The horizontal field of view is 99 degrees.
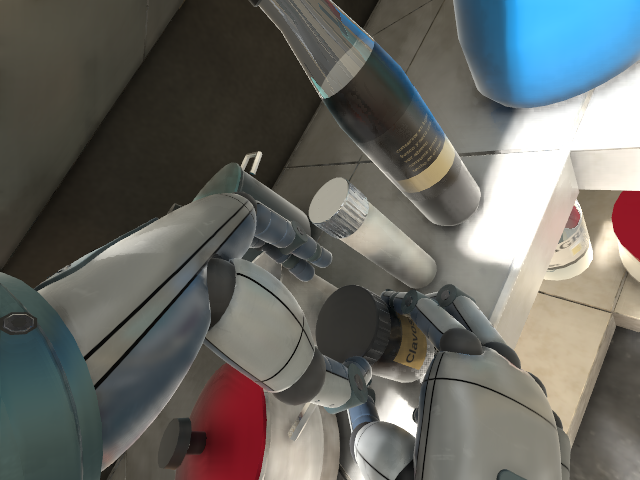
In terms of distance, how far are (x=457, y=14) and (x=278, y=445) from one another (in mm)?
358

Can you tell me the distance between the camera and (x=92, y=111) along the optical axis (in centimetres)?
34.9

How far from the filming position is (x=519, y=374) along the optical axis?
11.4cm

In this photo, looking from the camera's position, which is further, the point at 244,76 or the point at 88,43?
the point at 244,76

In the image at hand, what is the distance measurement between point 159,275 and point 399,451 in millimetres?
115

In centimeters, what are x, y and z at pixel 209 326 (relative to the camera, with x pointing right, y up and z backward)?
(-3.2, -2.5, -7.9)

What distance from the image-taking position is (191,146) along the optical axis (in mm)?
501

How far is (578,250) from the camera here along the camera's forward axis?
45.1 cm

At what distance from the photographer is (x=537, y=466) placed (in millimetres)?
97

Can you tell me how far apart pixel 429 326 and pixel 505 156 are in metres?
0.19

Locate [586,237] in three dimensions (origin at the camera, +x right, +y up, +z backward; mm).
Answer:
(440, 4, -448)

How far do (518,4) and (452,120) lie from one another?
0.13 metres

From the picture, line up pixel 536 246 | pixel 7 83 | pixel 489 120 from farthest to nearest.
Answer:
pixel 489 120 → pixel 536 246 → pixel 7 83

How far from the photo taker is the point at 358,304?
180 millimetres

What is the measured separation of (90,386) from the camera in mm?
45

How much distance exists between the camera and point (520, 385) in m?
0.11

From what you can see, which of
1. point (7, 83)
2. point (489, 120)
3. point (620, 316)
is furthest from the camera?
point (620, 316)

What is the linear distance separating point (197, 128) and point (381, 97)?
45.0 centimetres

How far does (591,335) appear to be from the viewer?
462 mm

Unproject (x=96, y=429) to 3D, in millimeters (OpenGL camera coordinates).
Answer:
(-37, -31, -45)

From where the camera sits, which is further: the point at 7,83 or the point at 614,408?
the point at 614,408

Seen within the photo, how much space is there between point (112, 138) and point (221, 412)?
45.6 centimetres
